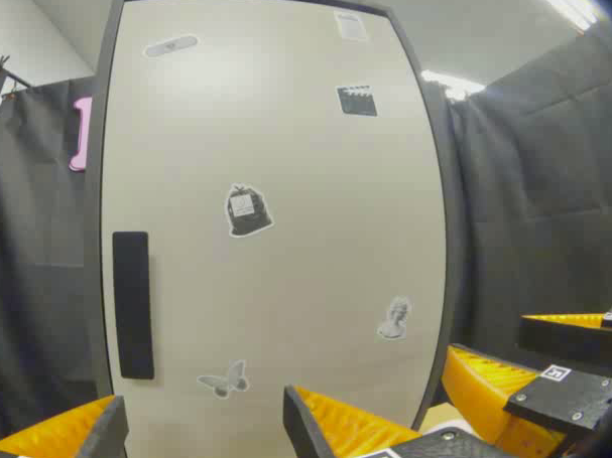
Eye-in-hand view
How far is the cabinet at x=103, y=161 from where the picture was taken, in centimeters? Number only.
24.9
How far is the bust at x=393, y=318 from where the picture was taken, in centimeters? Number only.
34.6
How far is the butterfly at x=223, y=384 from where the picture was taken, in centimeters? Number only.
27.8
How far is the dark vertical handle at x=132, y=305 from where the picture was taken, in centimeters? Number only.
22.6
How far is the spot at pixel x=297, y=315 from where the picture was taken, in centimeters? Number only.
30.6
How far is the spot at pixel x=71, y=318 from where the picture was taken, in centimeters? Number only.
73.2
